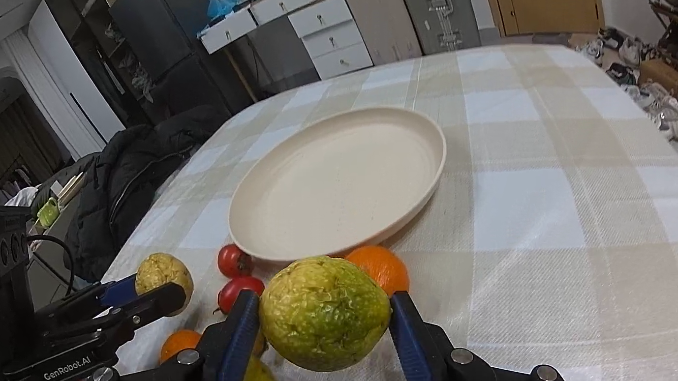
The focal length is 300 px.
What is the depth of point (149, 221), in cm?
36.9
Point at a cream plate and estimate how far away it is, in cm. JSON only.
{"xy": [346, 181], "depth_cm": 24.3}
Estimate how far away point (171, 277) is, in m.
0.166
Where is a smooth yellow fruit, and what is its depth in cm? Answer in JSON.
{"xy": [160, 270], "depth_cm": 16.6}
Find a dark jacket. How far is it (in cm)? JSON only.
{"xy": [141, 156], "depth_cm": 69.7}
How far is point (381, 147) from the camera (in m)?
0.257
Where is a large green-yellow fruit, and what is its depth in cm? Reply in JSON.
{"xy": [324, 314], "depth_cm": 9.6}
